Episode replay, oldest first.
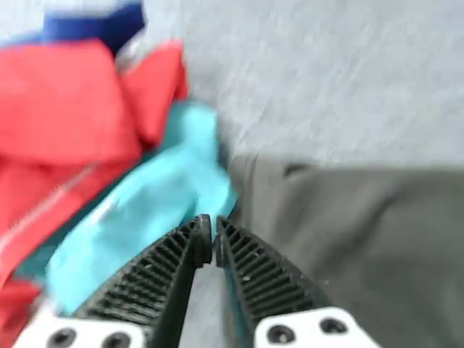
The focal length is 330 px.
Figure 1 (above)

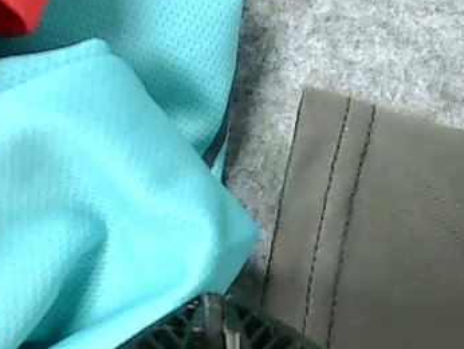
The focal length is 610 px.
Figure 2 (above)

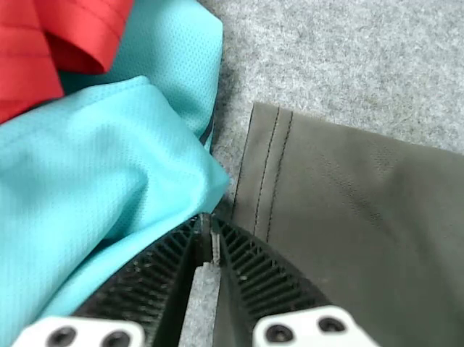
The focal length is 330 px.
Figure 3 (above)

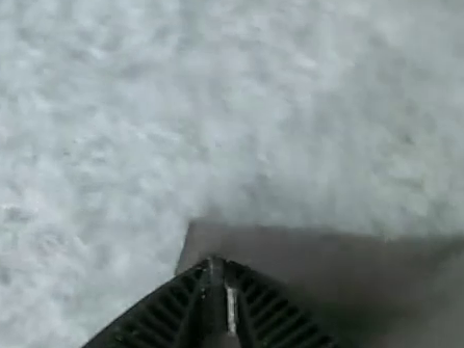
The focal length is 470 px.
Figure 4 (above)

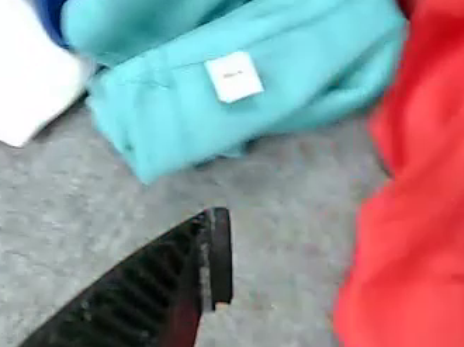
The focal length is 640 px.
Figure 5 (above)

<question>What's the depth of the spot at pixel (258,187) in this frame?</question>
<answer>28.8 cm</answer>
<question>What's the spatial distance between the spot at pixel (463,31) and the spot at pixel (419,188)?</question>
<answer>7.3 cm</answer>
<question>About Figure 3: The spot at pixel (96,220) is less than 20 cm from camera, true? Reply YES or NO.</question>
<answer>YES</answer>
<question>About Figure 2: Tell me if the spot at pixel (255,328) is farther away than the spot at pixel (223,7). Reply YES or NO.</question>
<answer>NO</answer>
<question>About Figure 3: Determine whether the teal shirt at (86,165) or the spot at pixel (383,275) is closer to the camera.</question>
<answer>the teal shirt at (86,165)</answer>
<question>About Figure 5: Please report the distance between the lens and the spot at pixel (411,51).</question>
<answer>27.8 cm</answer>
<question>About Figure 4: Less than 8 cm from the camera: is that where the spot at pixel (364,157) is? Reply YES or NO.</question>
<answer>NO</answer>
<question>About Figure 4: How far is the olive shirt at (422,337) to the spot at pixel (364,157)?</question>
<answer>5.8 cm</answer>
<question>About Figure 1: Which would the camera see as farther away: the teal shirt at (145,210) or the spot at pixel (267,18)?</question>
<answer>the spot at pixel (267,18)</answer>
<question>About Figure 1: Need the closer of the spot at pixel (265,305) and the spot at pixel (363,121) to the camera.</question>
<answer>the spot at pixel (265,305)</answer>
